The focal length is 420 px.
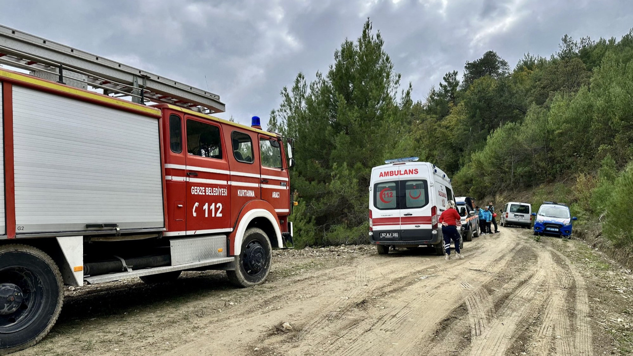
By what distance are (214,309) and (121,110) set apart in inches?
114

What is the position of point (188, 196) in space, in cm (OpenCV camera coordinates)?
(-185, 26, 608)

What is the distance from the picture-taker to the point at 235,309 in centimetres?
571

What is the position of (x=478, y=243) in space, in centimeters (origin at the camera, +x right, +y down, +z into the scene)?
(637, 255, 1650)

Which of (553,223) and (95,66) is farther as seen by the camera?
(553,223)

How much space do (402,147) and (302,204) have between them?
4.72 metres

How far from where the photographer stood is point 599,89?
35.4 m

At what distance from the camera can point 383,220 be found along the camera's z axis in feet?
38.6

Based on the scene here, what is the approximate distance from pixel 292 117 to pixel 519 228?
59.8 feet

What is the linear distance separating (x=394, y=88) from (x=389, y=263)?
988 cm

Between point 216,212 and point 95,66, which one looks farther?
point 216,212

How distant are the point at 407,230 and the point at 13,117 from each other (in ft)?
30.7

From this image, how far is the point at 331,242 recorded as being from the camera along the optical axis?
17219mm

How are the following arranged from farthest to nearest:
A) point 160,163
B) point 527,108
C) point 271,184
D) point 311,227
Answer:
point 527,108 > point 311,227 > point 271,184 > point 160,163

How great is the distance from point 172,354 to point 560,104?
43.0 meters

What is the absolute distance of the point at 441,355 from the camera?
3.94m

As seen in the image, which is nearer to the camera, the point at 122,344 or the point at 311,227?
the point at 122,344

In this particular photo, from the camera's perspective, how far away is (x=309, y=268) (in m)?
9.44

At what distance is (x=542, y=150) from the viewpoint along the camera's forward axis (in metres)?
40.9

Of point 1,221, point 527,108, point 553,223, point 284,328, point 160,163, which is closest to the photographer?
point 1,221

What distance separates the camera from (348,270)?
9.07 meters

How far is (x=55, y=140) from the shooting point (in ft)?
14.8

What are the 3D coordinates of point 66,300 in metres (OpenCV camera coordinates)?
(-3.79, 1.85, 6.38)
